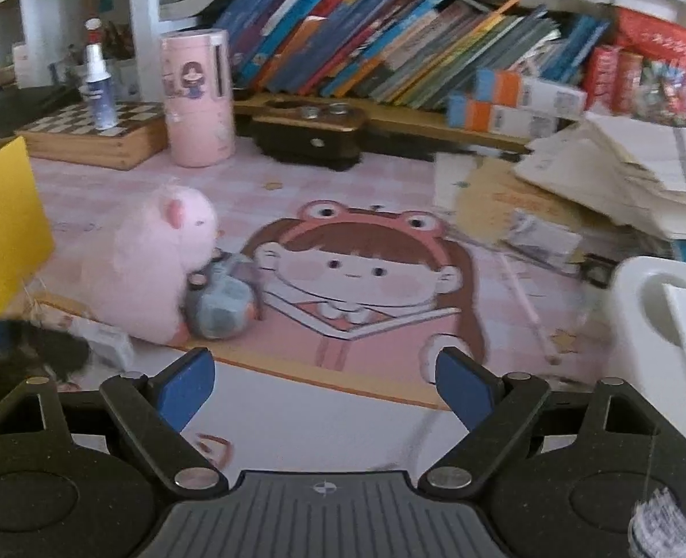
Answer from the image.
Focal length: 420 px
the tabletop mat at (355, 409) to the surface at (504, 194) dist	30.4 cm
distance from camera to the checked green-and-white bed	no checked green-and-white bed in this image
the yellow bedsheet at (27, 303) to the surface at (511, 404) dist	not found
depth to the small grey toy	25.8 cm
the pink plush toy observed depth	23.6 cm
